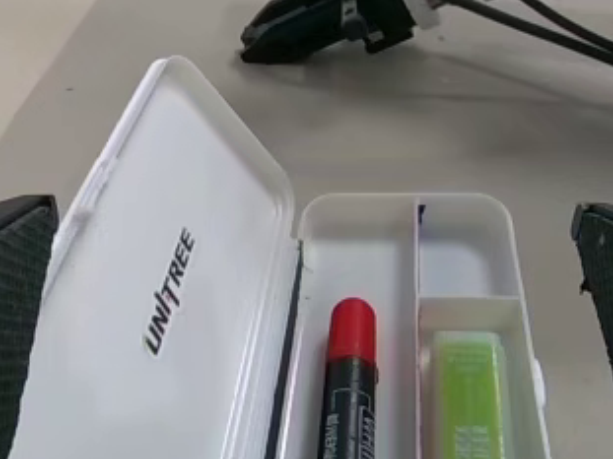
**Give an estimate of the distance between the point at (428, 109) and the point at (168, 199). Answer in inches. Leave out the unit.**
7.4

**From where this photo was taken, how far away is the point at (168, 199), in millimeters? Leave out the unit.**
266

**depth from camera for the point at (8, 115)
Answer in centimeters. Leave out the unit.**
44.2

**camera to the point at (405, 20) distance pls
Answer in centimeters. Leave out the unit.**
42.5

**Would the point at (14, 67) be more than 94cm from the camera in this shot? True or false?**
False.

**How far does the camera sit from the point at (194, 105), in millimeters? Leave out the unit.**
303

